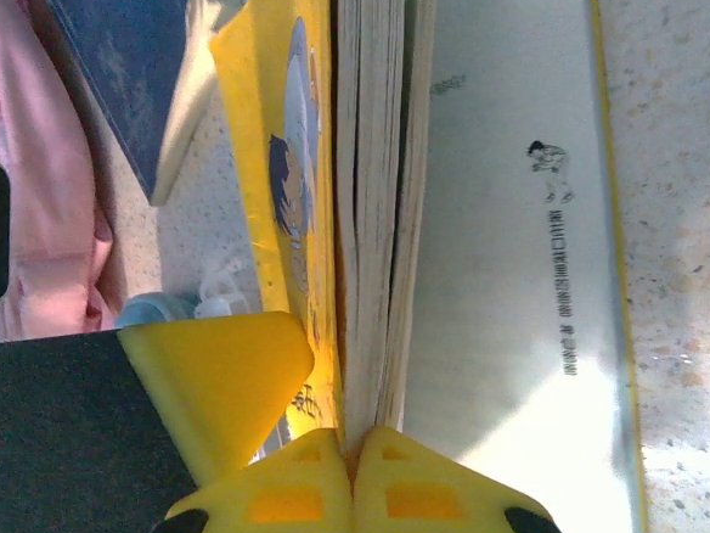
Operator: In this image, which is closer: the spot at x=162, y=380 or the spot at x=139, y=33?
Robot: the spot at x=162, y=380
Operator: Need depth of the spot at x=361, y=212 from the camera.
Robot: about 3.4 in
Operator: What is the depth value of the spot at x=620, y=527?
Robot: about 5.2 in
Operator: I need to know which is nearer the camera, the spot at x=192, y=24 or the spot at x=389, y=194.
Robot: the spot at x=389, y=194
